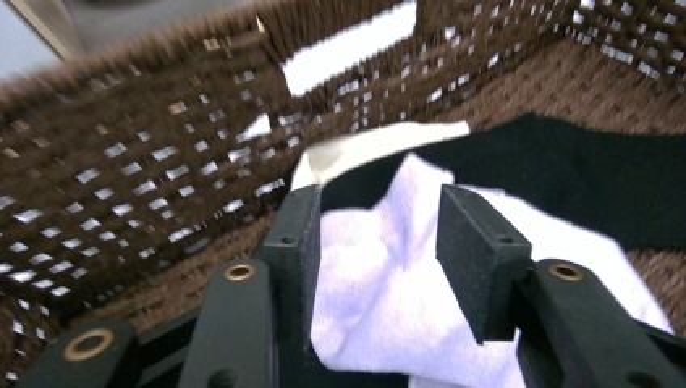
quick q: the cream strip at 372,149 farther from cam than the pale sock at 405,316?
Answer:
Yep.
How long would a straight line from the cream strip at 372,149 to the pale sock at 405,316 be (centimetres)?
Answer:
9.0 cm.
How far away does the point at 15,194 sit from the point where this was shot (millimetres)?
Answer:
125 mm.
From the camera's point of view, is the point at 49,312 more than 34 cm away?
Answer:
Nope.
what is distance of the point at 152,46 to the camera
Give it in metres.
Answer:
0.118 m.
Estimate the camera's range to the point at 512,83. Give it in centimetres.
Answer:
24.1 cm.
